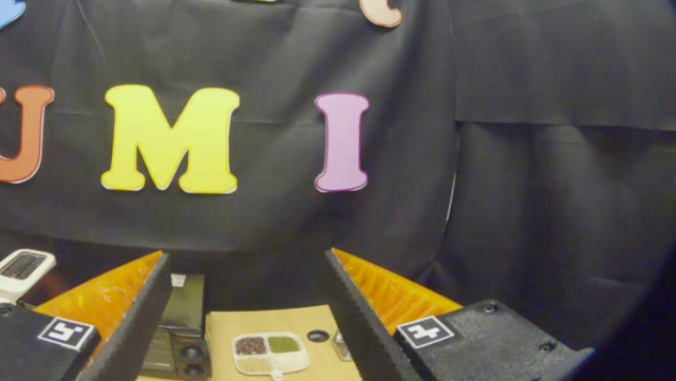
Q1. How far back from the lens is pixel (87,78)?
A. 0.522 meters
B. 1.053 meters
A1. A

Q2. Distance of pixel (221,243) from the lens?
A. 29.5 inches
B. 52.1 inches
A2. A

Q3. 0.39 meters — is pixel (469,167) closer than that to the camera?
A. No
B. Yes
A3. A

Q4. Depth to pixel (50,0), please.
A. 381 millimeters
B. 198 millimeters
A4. A

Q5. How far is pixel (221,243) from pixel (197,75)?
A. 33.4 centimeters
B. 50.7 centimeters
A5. B

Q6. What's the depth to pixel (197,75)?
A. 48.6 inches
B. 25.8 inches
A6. B

